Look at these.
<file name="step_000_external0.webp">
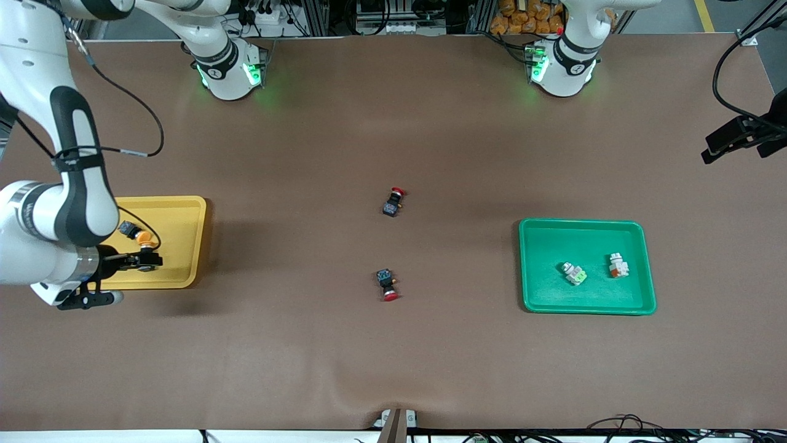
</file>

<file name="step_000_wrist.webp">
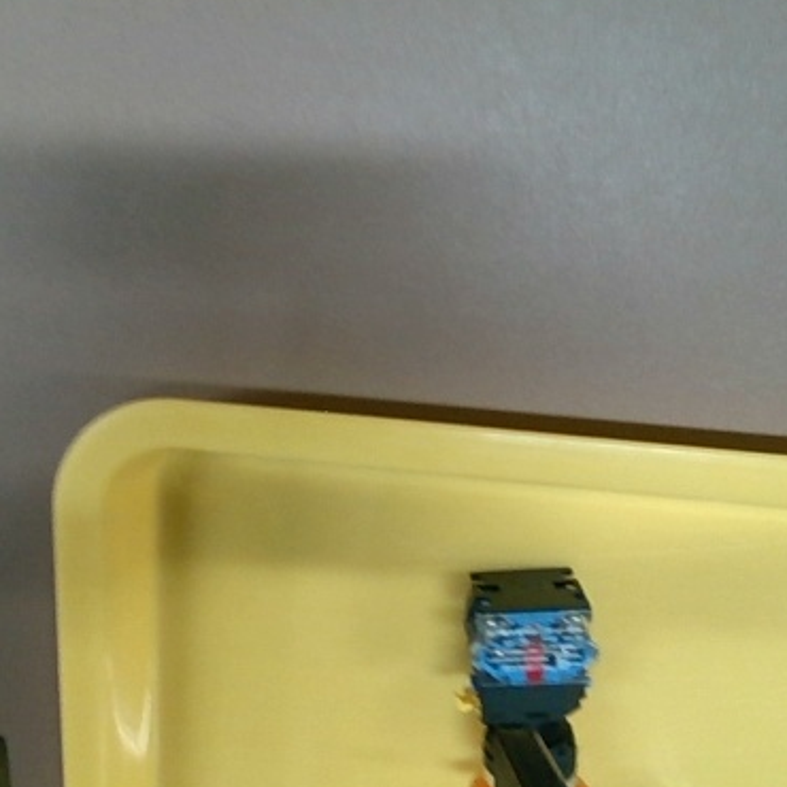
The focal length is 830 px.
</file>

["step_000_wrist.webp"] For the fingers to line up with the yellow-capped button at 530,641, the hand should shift eight centimetres right.
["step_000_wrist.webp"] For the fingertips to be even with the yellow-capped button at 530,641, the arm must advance eight centimetres.
